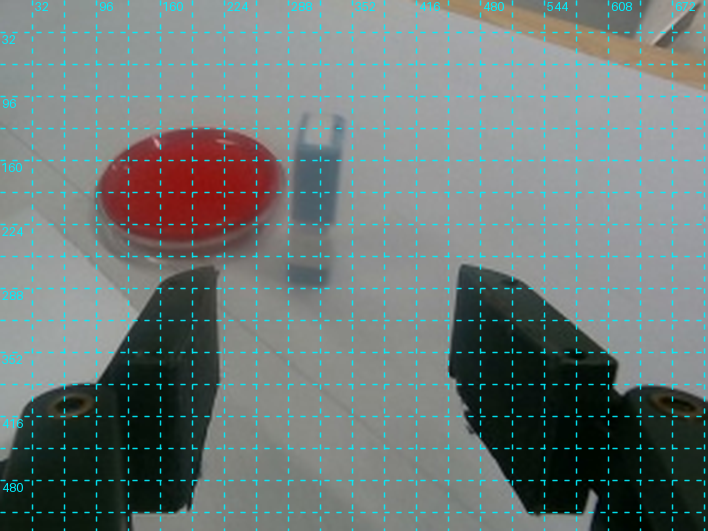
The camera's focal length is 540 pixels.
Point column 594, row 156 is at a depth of 11.0 inches.
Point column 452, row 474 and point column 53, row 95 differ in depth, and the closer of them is point column 452, row 474.
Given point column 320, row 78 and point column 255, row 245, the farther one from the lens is point column 320, row 78.
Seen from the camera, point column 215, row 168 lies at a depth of 9.1 inches.
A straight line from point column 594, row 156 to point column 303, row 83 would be 6.3 inches long.
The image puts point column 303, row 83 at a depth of 12.5 inches.
